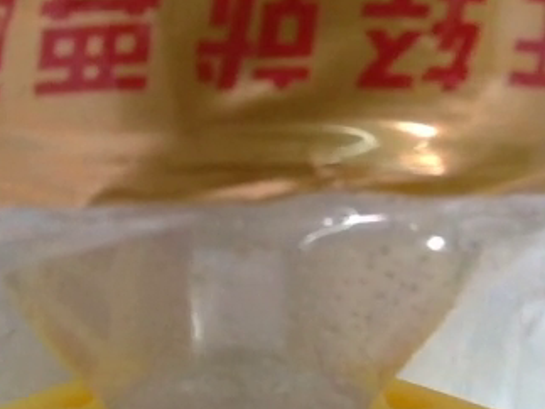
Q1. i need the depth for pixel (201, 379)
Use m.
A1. about 0.063 meters

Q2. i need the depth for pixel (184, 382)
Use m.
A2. about 0.063 meters

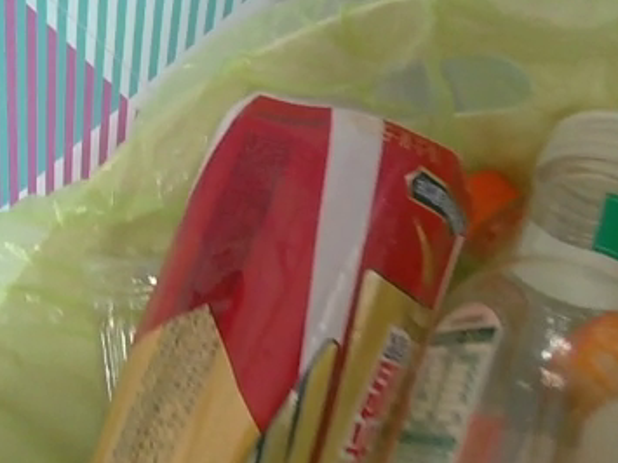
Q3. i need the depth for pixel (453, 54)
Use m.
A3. about 0.216 meters

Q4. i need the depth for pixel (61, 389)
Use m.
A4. about 0.241 meters

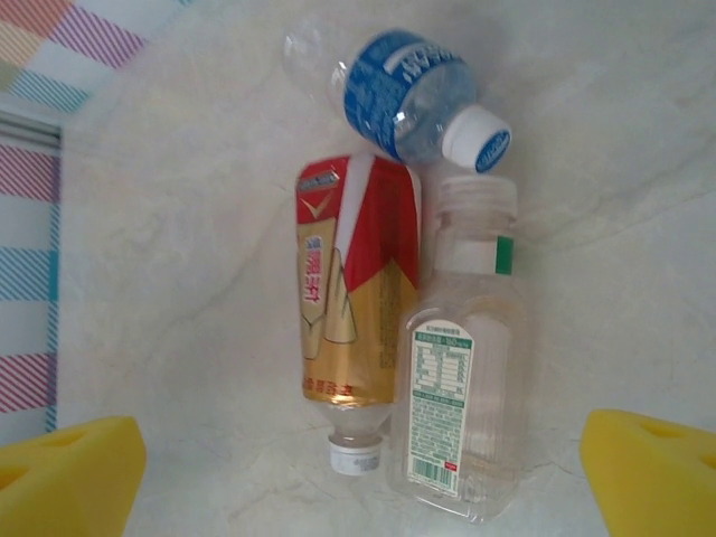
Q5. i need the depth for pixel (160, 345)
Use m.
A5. about 0.474 meters

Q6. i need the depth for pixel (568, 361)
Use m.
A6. about 0.223 meters

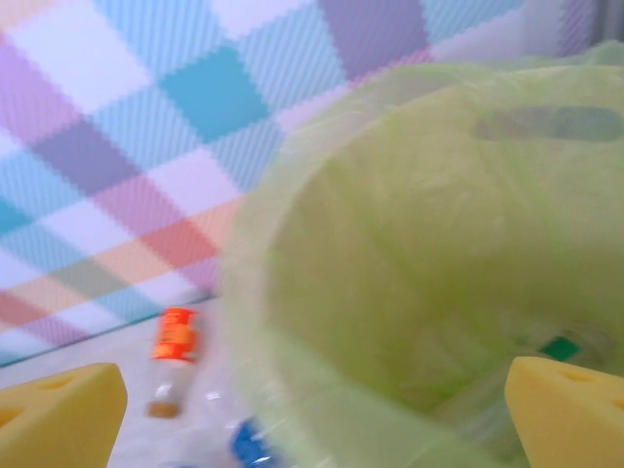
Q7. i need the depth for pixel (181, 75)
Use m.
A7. about 0.376 meters

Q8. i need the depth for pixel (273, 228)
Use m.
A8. about 0.240 meters

